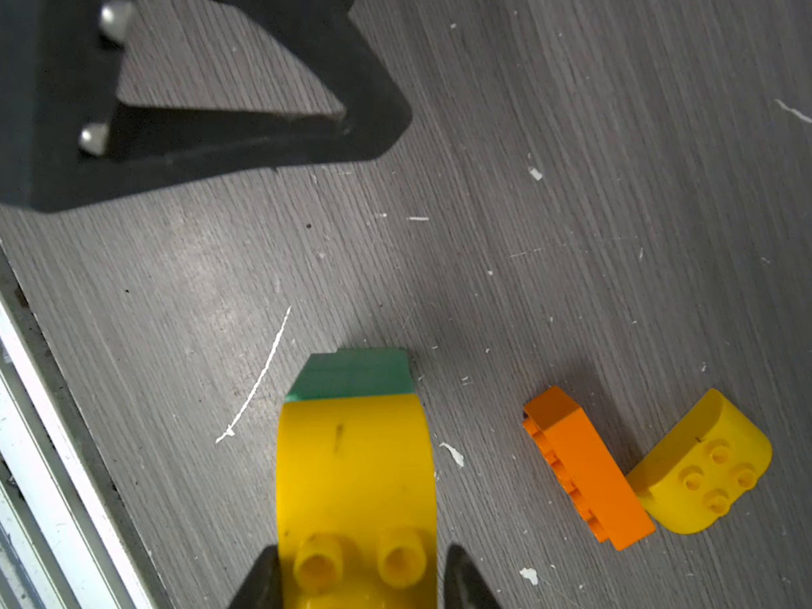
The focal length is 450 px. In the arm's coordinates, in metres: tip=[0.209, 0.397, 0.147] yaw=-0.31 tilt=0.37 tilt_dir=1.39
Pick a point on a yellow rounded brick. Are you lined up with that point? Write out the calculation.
Yellow rounded brick: pixel (353, 475)
Spot straight below the gripper: (374, 566)
Offset right in the image ≈ -0.005 m
Offset up in the image ≈ 0.021 m
Image right, in the arm's axes = (cos(yaw), sin(yaw)) = (cos(-0.31), sin(-0.31)) = (0.952, -0.305)
Image up, in the arm's axes = (-sin(yaw), cos(yaw)) = (0.305, 0.952)
Move = offset right · image right + offset up · image up = -0.005 · (0.952, -0.305) + 0.021 · (0.305, 0.952) = (0.002, 0.022) m
New position = tip + move = (0.209, 0.397) + (0.002, 0.022) = (0.211, 0.419) m
Length of the move = √(0.002² + 0.022²) = 0.022 m
Lined up (within 0.02 m)? 0.022 ≥ 0.02, so no
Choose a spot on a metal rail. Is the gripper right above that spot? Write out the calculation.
Metal rail: pixel (55, 431)
Spot straight below the gripper: (374, 566)
Offset right in the image ≈ -0.177 m
Offset up in the image ≈ -0.023 m, after correcting for the viewing angle (in raw pixels, the point is above the landing spot)
Image right, in the arm's axes = (cos(yaw), sin(yaw)) = (cos(-0.31), sin(-0.31)) = (0.952, -0.305)
Image up, in the arm's axes = (-sin(yaw), cos(yaw)) = (0.305, 0.952)
Move = offset right · image right + offset up · image up = -0.177 · (0.952, -0.305) + (-0.023) · (0.305, 0.952) = (-0.176, 0.032) m
New position = tip + move = (0.209, 0.397) + (-0.176, 0.032) = (0.033, 0.429) m
Length of the move = √((-0.176)² + 0.032²) = 0.179 m
Lined up (within 0.02 m)? 0.179 ≥ 0.02, so no
